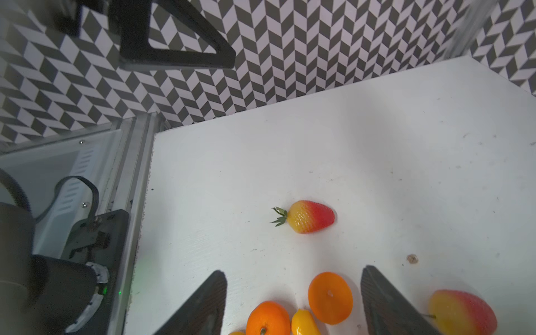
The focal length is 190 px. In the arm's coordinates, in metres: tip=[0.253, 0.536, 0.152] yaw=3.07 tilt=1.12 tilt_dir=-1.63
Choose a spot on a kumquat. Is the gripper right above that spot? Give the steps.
Kumquat: at (304, 324)
Going straight down, the gripper lands at: (281, 303)
Error right in the picture ≈ 0.021 m
Error up in the picture ≈ -0.017 m
Picture right, in the arm's axes = (cos(yaw), sin(yaw)) = (cos(3.07), sin(3.07)) = (-0.997, 0.072)
Picture up, in the arm's axes = (-sin(yaw), cos(yaw)) = (-0.072, -0.997)
Move = error right · picture right + error up · picture up = 0.021 · (-0.997, 0.072) + (-0.017) · (-0.072, -0.997) = (-0.020, 0.018) m
Goal = tip + move = (0.253, 0.536) + (-0.020, 0.018) = (0.233, 0.554) m
Distance to move = √((-0.020)² + 0.018²) = 0.027 m
Lined up (within 0.02 m)? 0.027 ≥ 0.02, so no
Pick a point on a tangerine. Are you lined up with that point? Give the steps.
Tangerine: at (330, 298)
Going straight down, the gripper lands at: (281, 303)
Error right in the picture ≈ 0.051 m
Error up in the picture ≈ 0.004 m
Picture right, in the arm's axes = (cos(yaw), sin(yaw)) = (cos(3.07), sin(3.07)) = (-0.997, 0.072)
Picture up, in the arm's axes = (-sin(yaw), cos(yaw)) = (-0.072, -0.997)
Move = error right · picture right + error up · picture up = 0.051 · (-0.997, 0.072) + 0.004 · (-0.072, -0.997) = (-0.051, 0.000) m
Goal = tip + move = (0.253, 0.536) + (-0.051, 0.000) = (0.202, 0.536) m
Distance to move = √((-0.051)² + 0.000²) = 0.051 m
Lined up (within 0.02 m)? 0.051 ≥ 0.02, so no
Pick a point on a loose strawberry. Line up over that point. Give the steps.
Loose strawberry: at (310, 216)
Going straight down, the gripper lands at: (281, 303)
Error right in the picture ≈ 0.038 m
Error up in the picture ≈ 0.084 m
Picture right, in the arm's axes = (cos(yaw), sin(yaw)) = (cos(3.07), sin(3.07)) = (-0.997, 0.072)
Picture up, in the arm's axes = (-sin(yaw), cos(yaw)) = (-0.072, -0.997)
Move = error right · picture right + error up · picture up = 0.038 · (-0.997, 0.072) + 0.084 · (-0.072, -0.997) = (-0.044, -0.081) m
Goal = tip + move = (0.253, 0.536) + (-0.044, -0.081) = (0.209, 0.455) m
Distance to move = √((-0.044)² + (-0.081)²) = 0.092 m
Lined up already (within 0.02 m)? 0.092 ≥ 0.02, so no
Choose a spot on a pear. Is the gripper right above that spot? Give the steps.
Pear: at (462, 312)
Going straight down, the gripper lands at: (281, 303)
Error right in the picture ≈ 0.166 m
Error up in the picture ≈ -0.008 m
Picture right, in the arm's axes = (cos(yaw), sin(yaw)) = (cos(3.07), sin(3.07)) = (-0.997, 0.072)
Picture up, in the arm's axes = (-sin(yaw), cos(yaw)) = (-0.072, -0.997)
Move = error right · picture right + error up · picture up = 0.166 · (-0.997, 0.072) + (-0.008) · (-0.072, -0.997) = (-0.165, 0.020) m
Goal = tip + move = (0.253, 0.536) + (-0.165, 0.020) = (0.088, 0.556) m
Distance to move = √((-0.165)² + 0.020²) = 0.166 m
Lined up (within 0.02 m)? 0.166 ≥ 0.02, so no
